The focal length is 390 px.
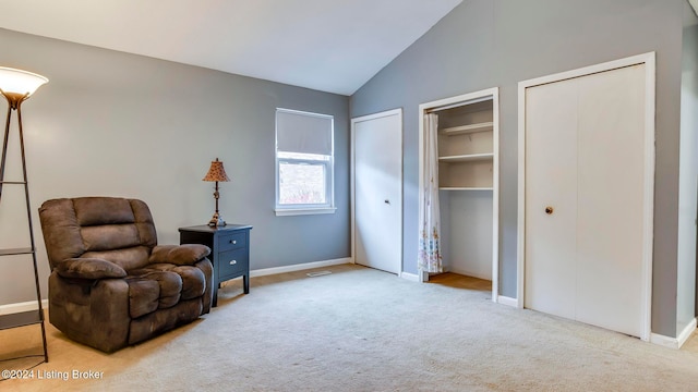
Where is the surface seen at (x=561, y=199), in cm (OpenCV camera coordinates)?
(177, 3, 321)

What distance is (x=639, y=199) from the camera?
9.08ft

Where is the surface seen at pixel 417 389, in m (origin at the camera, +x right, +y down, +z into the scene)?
(0.37, 1.04, 2.07)

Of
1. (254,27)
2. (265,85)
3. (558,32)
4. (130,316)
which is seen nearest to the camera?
(130,316)

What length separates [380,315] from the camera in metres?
3.26

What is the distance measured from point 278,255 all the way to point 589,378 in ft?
11.4

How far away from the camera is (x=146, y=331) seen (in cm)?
264

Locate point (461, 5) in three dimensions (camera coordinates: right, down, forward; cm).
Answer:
(115, -194, 394)

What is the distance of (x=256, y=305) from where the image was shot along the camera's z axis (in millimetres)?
3510

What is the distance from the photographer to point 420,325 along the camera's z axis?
9.97ft

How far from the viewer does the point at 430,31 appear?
4.29m

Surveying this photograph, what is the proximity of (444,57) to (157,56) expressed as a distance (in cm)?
298

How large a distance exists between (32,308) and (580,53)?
16.7 feet

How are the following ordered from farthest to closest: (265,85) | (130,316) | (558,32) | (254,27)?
(265,85) → (254,27) → (558,32) → (130,316)

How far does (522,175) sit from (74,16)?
4081 mm

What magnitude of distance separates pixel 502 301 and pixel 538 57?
2214 mm

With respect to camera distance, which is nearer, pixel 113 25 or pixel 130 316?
pixel 130 316

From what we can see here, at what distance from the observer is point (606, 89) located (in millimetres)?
2928

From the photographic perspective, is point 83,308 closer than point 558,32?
Yes

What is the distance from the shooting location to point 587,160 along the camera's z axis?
3.04 m

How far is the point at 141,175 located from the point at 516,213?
12.0 feet

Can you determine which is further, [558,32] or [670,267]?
[558,32]

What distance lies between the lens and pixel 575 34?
3.09 meters
